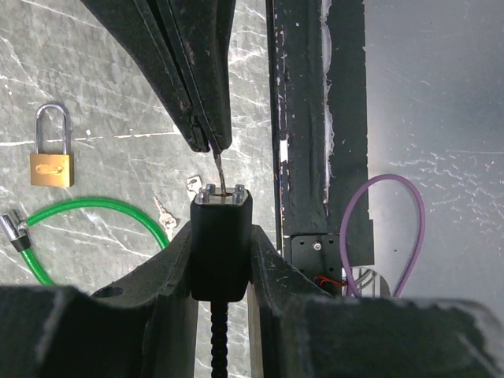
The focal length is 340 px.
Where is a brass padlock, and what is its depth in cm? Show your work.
Location: (51, 165)
Endpoints: (51, 103), (51, 186)
Apparent size = 186 - 103 = 83 px
Actual size ~ 11.6 cm
Distance from the camera = focal length * actual size / apparent size = 340 * 11.6 / 83 = 47.5 cm
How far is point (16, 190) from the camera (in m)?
0.489
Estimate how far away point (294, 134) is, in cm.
46.3
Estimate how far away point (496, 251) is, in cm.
47.0
